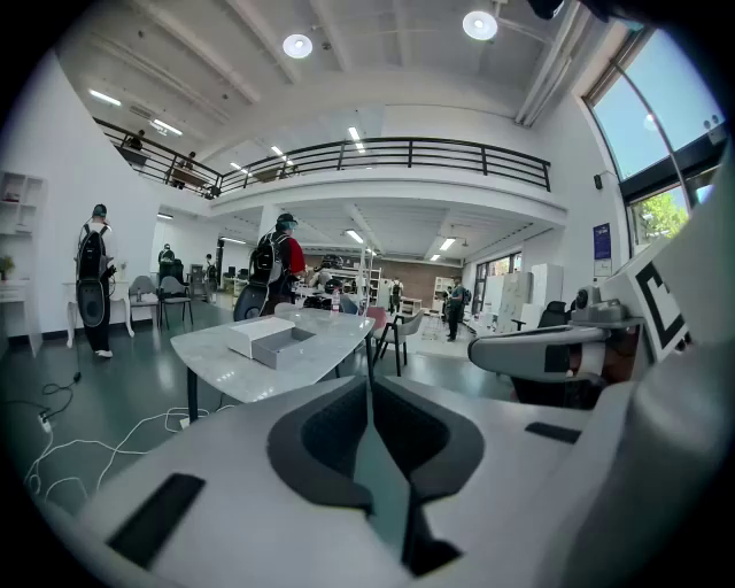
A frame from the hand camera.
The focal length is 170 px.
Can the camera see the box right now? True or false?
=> true
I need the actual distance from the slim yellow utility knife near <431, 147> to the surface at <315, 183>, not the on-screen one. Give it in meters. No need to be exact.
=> I don't see any slim yellow utility knife in this image.
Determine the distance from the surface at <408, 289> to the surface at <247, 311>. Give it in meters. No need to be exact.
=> about 4.8m
